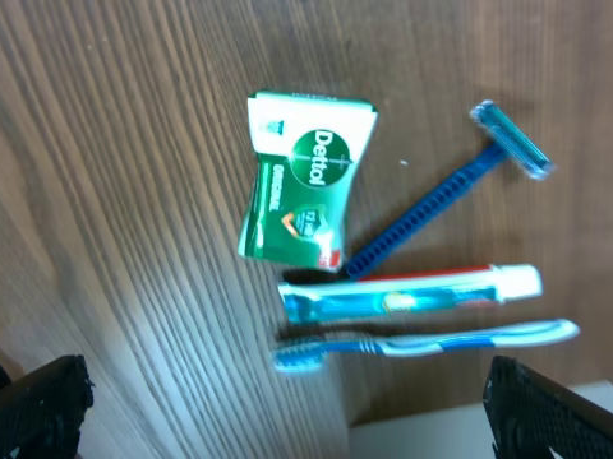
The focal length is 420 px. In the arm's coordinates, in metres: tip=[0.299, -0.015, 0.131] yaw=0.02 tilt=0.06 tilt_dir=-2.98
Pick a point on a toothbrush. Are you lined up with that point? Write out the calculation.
Toothbrush: pixel (302, 355)
Where the gripper would land: (302, 193)
Error right in the image ≈ 0.002 m
Error up in the image ≈ -0.121 m
Image right, in the arm's axes = (cos(yaw), sin(yaw)) = (cos(0.02), sin(0.02)) = (1.000, 0.020)
Image up, in the arm's axes = (-sin(yaw), cos(yaw)) = (-0.020, 1.000)
Move = error right × image right + error up × image up = 0.002 × (1.000, 0.020) + (-0.121) × (-0.020, 1.000) = (0.004, -0.121) m
Goal = tip + move = (0.299, -0.015) + (0.004, -0.121) = (0.303, -0.136) m
Length of the move = √(0.004² + (-0.121)²) = 0.121 m
Lined up (within 0.02 m)? 0.121 ≥ 0.02, so no
